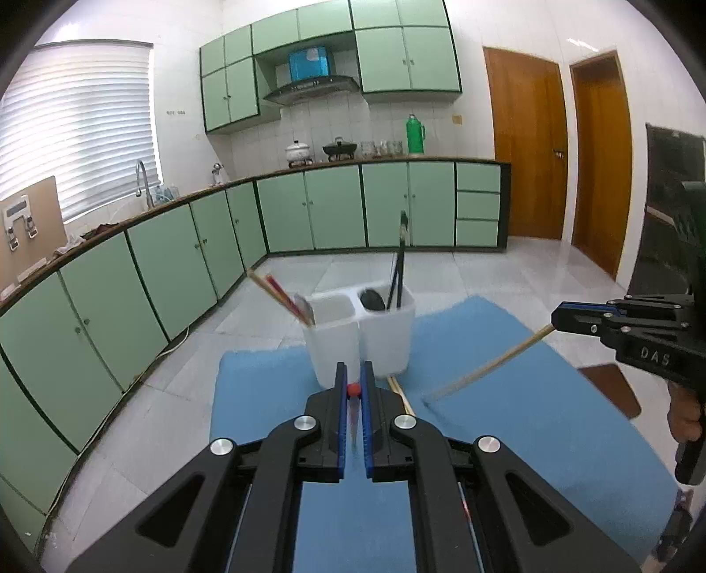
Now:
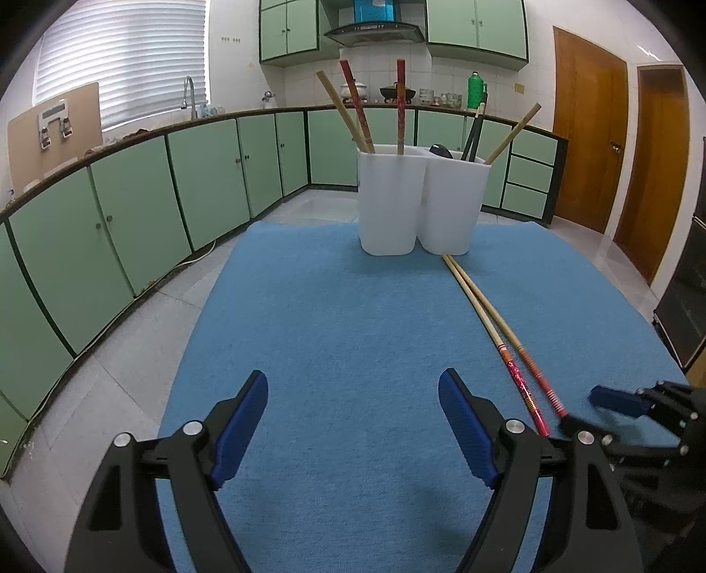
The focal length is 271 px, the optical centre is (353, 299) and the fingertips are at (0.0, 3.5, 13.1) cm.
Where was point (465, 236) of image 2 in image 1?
[403, 356]
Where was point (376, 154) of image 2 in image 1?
[316, 326]
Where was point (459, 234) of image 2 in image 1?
[395, 359]
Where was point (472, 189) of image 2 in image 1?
[401, 328]
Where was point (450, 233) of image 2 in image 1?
[388, 361]
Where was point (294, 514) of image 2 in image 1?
out of view
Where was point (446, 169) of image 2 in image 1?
[376, 322]
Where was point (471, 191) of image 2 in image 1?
[400, 329]
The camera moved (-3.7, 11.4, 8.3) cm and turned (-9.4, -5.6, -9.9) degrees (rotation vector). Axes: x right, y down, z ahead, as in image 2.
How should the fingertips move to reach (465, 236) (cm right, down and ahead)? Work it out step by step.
Match in image 1: (403, 356)
Lens distortion: too large to triangulate
Depth: about 30.2 cm
Right of the camera: about 13.6 cm
Down from the camera: about -7.7 cm
From the fingertips = (right, down, depth) - fingertips = (13.6, -7.7, 30.2) - (0.0, 3.5, 13.1) = (13.6, -11.2, 17.1) cm
Between the fingers? no
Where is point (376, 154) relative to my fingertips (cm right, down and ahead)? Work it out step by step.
Match in image 1: (316, 326)
Lens distortion: too large to triangulate
Depth: about 23.1 cm
Right of the camera: about 2.2 cm
Down from the camera: about -13.8 cm
From the fingertips = (right, down, depth) - fingertips = (2.2, -13.8, 23.1) - (0.0, 3.5, 13.1) = (2.2, -17.3, 10.0) cm
Between the fingers? no
